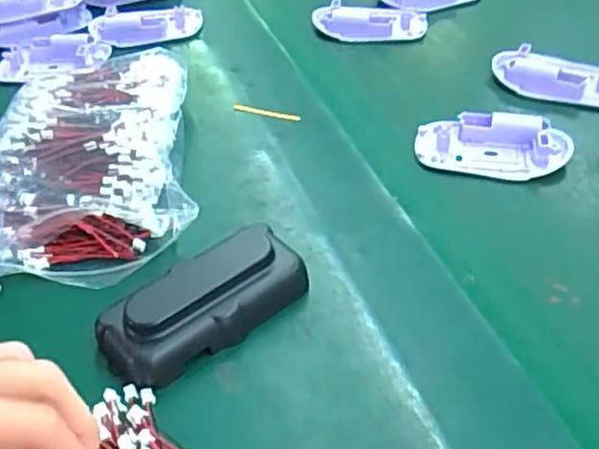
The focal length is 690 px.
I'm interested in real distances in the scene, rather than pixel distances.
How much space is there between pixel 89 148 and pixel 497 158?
10.13 inches

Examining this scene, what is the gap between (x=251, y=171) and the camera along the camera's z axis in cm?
44.7

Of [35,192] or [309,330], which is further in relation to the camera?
[35,192]

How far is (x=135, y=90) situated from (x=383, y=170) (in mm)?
173

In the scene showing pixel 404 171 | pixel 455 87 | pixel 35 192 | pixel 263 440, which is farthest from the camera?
pixel 455 87

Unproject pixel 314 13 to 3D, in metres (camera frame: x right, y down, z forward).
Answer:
(0.013, -0.180, 0.591)

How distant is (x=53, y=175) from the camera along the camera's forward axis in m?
0.403

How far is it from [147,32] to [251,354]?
342mm

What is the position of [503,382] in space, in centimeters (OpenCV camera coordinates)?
(9.4, 7.3, 32.1)

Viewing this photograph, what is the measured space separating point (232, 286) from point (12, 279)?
13.4 cm

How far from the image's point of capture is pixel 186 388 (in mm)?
328

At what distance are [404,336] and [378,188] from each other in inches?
4.63

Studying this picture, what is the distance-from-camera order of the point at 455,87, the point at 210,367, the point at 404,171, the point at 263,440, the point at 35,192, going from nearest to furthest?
the point at 263,440 < the point at 210,367 < the point at 35,192 < the point at 404,171 < the point at 455,87

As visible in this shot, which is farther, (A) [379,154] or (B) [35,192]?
(A) [379,154]

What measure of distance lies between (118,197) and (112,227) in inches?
0.73

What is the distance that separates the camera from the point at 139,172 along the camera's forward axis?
41.3cm

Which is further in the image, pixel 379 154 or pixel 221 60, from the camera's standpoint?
pixel 221 60

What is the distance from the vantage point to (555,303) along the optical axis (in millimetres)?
361

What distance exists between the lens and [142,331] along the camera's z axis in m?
0.327

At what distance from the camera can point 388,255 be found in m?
0.381

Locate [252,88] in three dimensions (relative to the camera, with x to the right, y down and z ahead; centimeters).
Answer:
(-3.6, -10.3, 52.1)

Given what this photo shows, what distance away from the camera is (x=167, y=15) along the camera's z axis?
0.605m

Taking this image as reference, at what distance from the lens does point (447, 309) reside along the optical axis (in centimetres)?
35.2
